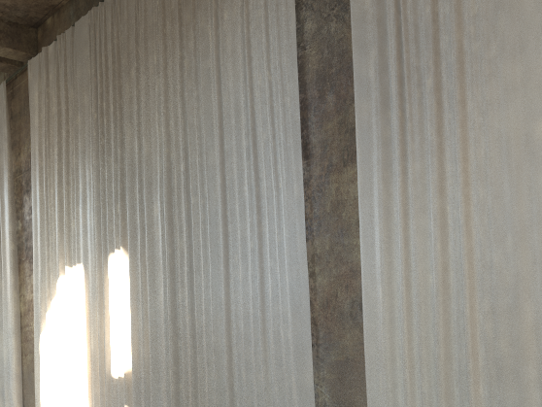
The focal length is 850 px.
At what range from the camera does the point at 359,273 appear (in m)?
9.83

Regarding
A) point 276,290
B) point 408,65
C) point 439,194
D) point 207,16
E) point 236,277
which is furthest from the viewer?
point 207,16

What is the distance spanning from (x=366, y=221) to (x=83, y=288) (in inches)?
265

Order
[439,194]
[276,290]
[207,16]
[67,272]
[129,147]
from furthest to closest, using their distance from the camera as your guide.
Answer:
[67,272] → [129,147] → [207,16] → [276,290] → [439,194]

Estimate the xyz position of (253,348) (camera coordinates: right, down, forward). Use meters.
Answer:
(-0.24, 1.84, 10.85)

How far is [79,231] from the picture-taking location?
15.0 metres

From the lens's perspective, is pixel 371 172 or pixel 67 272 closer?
pixel 371 172

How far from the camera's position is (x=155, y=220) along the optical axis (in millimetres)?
13117

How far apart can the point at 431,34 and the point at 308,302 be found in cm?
330

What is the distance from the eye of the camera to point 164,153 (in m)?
13.0

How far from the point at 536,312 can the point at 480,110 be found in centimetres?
212

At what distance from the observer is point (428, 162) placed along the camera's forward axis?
9.11 m

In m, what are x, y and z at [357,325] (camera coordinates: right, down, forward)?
(1.00, 1.39, 9.73)

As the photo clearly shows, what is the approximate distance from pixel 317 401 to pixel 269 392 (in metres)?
0.74

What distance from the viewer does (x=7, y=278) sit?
17307 millimetres

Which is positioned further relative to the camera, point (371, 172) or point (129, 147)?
point (129, 147)

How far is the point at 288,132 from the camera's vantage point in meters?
10.9

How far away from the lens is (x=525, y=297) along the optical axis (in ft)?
25.8

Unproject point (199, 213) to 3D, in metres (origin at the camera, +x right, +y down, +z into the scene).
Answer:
(-1.00, 0.15, 12.25)

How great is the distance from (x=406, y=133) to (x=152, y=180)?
5120 mm

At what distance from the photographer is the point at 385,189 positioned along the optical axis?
9472 millimetres

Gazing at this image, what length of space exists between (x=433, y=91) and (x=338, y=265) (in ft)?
7.55

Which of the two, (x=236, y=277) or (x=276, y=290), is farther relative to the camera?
(x=236, y=277)
